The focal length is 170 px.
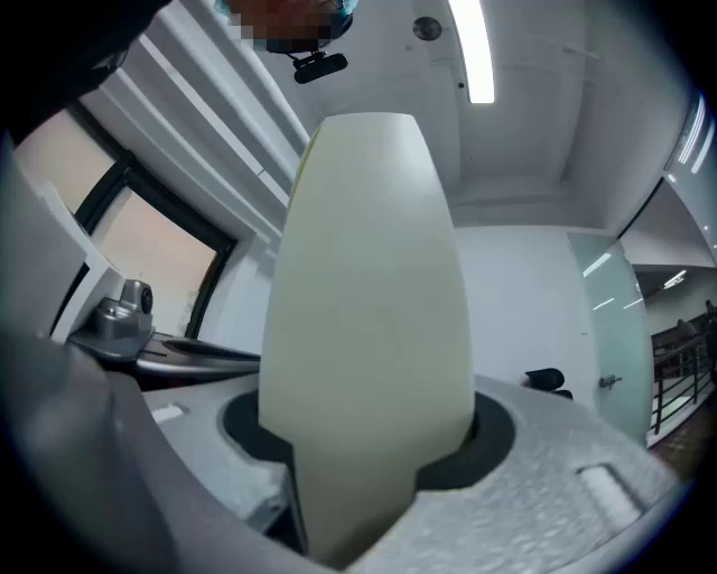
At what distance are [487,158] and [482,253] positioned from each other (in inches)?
62.02

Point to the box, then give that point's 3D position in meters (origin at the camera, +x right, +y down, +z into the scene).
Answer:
(370, 292), at (0.003, 0.003, 0.060)

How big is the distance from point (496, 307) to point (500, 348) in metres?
0.327

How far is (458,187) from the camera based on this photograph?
2028mm

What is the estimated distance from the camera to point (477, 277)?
132.6 centimetres

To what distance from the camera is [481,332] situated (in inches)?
44.88

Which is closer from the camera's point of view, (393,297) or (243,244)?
(393,297)

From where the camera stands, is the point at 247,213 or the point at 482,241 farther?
the point at 482,241

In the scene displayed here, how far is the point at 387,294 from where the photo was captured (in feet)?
0.196

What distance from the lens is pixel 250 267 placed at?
0.983 m

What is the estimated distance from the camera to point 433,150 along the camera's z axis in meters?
1.701

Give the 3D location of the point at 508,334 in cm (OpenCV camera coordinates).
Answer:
(114.5, 39.9, 103.8)

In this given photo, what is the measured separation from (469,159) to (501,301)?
1.983 meters

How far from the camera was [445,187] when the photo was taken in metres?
2.123

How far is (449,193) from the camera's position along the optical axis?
6.716 ft

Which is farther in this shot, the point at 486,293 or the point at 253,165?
the point at 486,293

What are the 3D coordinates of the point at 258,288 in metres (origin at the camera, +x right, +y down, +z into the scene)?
(-0.710, 0.037, 1.066)

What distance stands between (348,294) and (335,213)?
3.5cm
